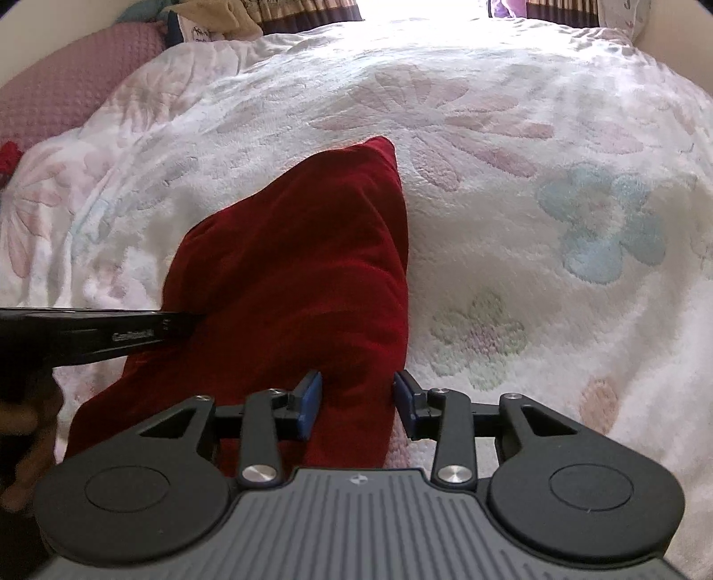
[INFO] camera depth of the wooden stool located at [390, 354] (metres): no wooden stool visible
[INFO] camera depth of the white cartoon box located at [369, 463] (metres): not in view
[INFO] estimated depth of the surface at [290, 381] (metres): 0.148
